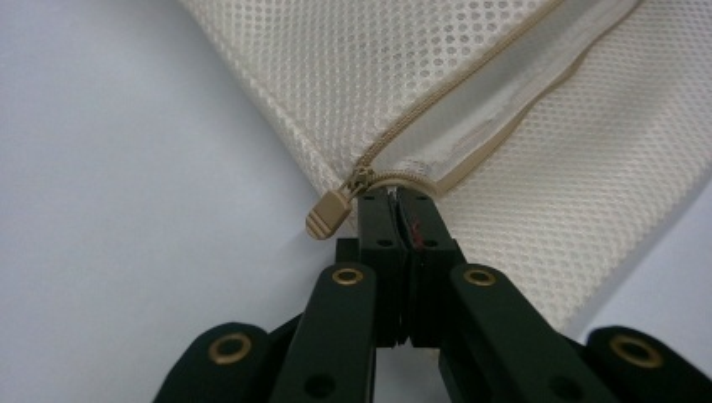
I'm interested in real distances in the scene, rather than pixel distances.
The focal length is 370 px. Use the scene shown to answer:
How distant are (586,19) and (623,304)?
0.137 m

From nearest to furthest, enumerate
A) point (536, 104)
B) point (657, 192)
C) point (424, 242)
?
1. point (424, 242)
2. point (657, 192)
3. point (536, 104)

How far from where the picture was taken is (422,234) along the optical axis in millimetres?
85

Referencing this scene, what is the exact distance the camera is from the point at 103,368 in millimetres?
109

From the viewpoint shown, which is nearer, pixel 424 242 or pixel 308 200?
pixel 424 242

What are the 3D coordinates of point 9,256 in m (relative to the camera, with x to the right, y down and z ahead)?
(-0.124, 0.019, 0.129)

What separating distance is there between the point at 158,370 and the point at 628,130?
0.671 feet

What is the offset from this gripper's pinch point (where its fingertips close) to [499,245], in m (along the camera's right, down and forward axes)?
(0.038, 0.007, 0.007)

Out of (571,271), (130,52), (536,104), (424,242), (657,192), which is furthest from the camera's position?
(130,52)

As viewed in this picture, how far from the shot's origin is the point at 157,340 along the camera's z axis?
0.114 m

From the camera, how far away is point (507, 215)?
0.131m

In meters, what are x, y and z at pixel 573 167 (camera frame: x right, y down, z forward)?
(0.088, -0.014, 0.147)

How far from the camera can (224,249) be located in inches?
5.15

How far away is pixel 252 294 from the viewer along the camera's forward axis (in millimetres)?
123

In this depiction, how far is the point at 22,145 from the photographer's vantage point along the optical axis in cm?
15.9

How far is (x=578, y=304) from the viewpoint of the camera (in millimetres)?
108

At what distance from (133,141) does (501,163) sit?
6.29 inches

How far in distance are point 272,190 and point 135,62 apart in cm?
12.1

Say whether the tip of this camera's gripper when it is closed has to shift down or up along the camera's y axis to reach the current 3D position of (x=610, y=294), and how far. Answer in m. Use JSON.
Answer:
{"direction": "down", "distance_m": 0.023}

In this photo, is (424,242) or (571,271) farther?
(571,271)

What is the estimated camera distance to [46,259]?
128mm

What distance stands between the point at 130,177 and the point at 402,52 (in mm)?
120

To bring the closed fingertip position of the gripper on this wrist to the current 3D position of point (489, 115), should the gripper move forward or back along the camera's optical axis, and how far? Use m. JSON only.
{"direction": "forward", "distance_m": 0.044}

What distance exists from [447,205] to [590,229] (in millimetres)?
49

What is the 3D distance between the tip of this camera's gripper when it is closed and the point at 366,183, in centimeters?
1.7

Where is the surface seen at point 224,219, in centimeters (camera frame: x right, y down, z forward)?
(-5.0, 0.6, 13.7)

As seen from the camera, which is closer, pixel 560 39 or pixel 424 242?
pixel 424 242
